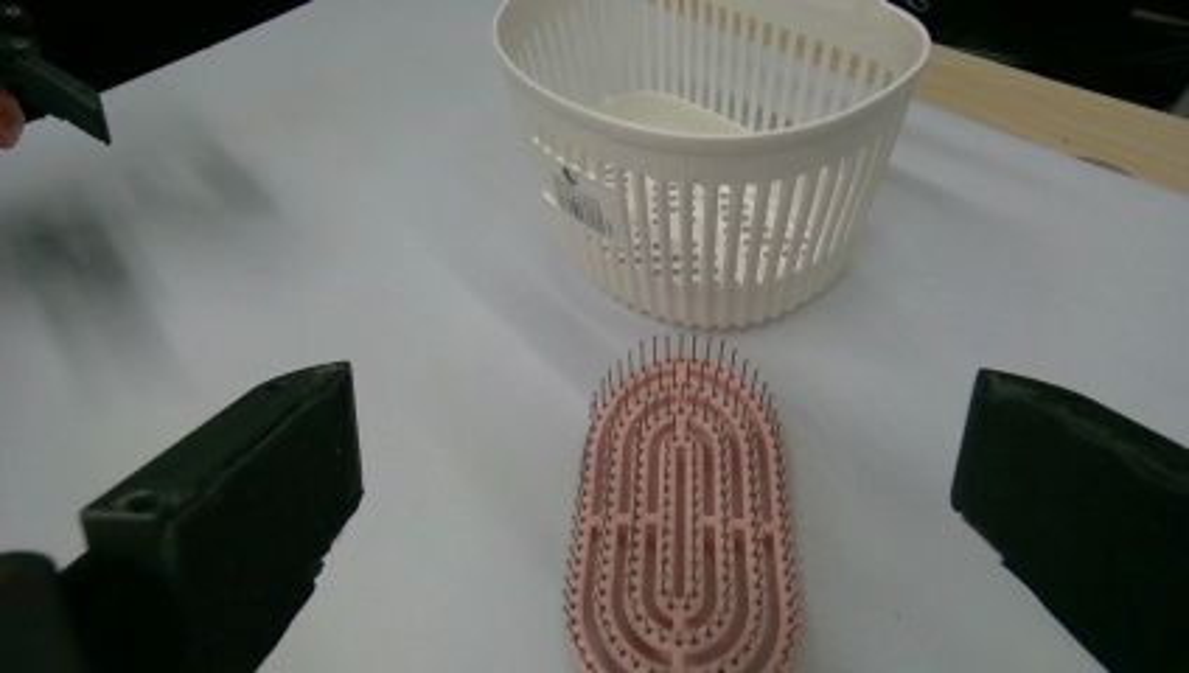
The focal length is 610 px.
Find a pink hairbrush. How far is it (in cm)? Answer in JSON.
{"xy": [682, 598], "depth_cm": 18.5}
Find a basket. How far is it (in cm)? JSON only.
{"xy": [710, 110], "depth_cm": 30.3}
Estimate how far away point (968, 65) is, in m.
0.39
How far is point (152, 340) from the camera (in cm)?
29.8
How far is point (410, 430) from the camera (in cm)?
24.8
